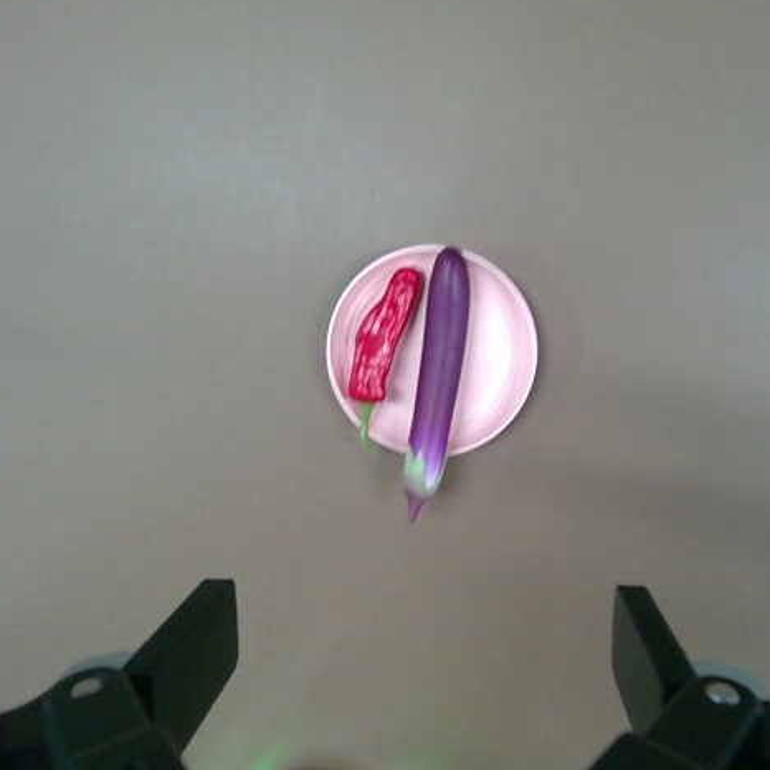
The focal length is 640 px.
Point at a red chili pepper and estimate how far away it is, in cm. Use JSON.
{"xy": [385, 323], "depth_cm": 59.2}
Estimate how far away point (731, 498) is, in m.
0.632
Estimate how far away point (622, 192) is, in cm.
59.5
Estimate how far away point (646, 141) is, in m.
0.587
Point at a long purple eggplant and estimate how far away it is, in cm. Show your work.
Location: (448, 286)
Edge pixels: (421, 509), (455, 250)
Size in the image = sqrt((455 - 421)^2 + (509 - 250)^2) = 261 px
Physical size: about 23.9 cm
Depth = focal length * physical size / size in the image = 640 * 23.9 / 261 = 58.6 cm
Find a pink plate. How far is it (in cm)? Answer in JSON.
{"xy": [503, 339], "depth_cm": 61.0}
